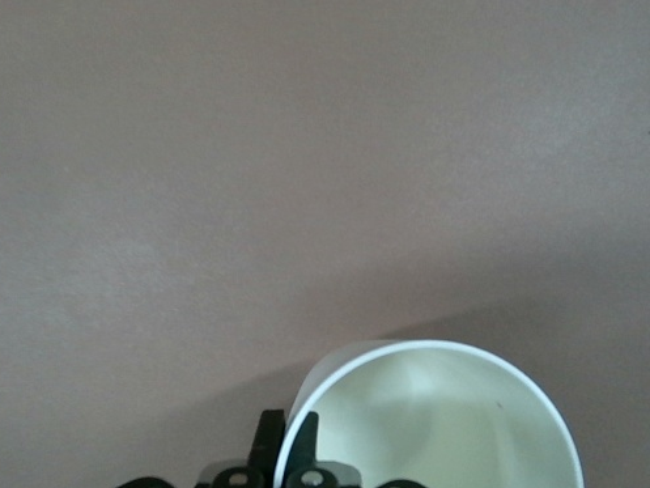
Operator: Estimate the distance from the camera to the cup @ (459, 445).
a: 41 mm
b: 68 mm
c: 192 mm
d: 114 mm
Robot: c: 192 mm
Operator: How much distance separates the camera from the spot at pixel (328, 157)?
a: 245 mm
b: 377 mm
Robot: a: 245 mm
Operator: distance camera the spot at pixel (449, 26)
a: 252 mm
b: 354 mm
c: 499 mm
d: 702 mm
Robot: a: 252 mm
